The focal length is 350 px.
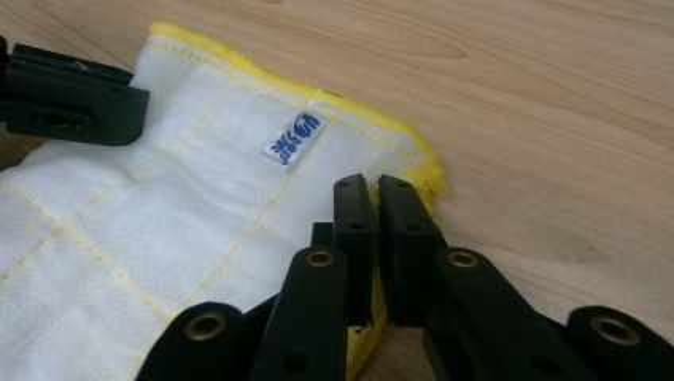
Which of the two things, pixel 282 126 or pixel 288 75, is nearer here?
pixel 282 126

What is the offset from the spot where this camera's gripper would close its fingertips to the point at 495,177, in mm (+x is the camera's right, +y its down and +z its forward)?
(46, -11, 6)

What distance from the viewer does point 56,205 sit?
0.328 ft

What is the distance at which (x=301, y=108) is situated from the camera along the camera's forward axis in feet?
0.39

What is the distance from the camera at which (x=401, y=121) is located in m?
0.13

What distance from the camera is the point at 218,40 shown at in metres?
0.17

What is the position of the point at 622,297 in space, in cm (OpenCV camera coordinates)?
(8.1, 3.0, 9.7)

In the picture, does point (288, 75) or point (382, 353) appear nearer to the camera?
point (382, 353)

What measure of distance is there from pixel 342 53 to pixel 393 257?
0.367 ft

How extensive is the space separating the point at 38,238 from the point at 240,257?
0.189 ft

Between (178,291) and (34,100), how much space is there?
0.09 metres

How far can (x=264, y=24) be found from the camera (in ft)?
0.56

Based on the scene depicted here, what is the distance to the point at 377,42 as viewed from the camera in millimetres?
156

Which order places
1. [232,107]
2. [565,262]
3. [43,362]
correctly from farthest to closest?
1. [232,107]
2. [565,262]
3. [43,362]

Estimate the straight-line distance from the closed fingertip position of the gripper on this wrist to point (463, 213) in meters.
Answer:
0.03

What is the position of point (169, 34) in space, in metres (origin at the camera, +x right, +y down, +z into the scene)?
(-0.064, -0.060, 0.132)

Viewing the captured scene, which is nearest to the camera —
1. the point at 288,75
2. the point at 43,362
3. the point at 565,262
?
the point at 43,362

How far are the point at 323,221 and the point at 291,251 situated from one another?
0.47 inches

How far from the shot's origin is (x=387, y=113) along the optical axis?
0.442 feet

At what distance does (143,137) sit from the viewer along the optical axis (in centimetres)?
12.5

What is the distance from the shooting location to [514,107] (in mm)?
132

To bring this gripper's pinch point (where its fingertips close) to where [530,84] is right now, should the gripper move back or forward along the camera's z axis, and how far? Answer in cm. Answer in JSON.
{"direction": "forward", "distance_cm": 2.3}

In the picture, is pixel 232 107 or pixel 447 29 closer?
pixel 232 107

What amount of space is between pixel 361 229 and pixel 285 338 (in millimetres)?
29

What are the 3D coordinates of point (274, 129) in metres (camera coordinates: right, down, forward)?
(-0.021, -0.021, 0.117)

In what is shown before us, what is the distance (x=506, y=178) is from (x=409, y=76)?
0.190ft

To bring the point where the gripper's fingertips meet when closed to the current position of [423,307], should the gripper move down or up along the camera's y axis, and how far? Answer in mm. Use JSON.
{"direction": "down", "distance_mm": 19}
